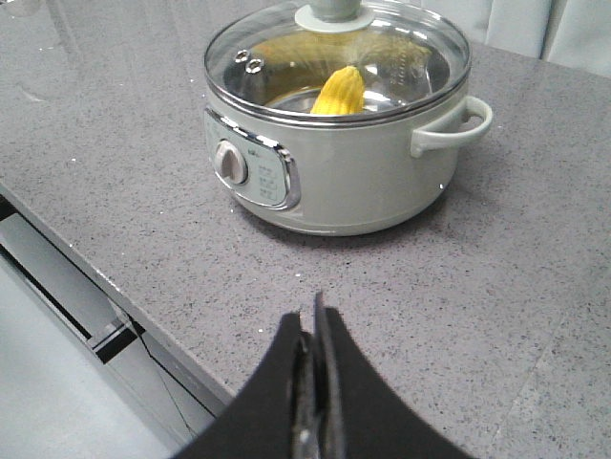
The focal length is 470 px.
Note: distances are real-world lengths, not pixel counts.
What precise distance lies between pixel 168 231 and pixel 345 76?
0.785 feet

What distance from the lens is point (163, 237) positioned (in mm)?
460

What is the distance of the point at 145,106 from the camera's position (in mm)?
644

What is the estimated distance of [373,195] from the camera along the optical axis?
38.7cm

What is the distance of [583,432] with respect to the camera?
0.31 meters

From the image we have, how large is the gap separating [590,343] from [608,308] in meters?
0.04

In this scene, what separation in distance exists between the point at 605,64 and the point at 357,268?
0.49 meters

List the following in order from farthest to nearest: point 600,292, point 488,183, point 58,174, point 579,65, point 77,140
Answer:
point 579,65 → point 77,140 → point 58,174 → point 488,183 → point 600,292

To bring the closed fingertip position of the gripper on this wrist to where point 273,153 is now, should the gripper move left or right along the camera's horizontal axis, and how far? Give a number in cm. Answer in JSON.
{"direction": "left", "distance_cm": 2.6}

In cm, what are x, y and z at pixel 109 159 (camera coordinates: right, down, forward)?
(-22.8, -7.0, 55.8)

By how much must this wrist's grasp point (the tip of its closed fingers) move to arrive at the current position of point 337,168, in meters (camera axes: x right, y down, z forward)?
(0.024, -0.070, 0.248)

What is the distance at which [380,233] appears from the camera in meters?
0.45

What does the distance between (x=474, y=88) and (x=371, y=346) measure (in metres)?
0.42

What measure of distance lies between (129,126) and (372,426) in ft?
1.99

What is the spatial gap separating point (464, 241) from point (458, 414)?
6.52 inches

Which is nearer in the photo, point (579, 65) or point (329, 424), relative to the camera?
point (329, 424)

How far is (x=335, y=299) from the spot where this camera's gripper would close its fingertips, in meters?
0.28

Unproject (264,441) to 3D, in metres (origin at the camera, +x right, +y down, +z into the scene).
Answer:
(-0.005, 0.030, 0.065)

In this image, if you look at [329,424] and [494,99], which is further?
[494,99]

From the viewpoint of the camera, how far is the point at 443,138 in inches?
13.66

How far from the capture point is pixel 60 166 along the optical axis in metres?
0.55

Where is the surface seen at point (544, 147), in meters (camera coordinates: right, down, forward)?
(0.273, -0.080, 0.535)

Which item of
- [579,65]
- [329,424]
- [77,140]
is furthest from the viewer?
[579,65]

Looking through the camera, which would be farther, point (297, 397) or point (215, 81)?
point (215, 81)

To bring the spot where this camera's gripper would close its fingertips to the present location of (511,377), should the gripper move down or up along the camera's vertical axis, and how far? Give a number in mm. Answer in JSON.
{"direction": "down", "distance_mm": 82}

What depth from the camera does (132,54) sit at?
76.7 cm

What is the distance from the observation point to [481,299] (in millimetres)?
388
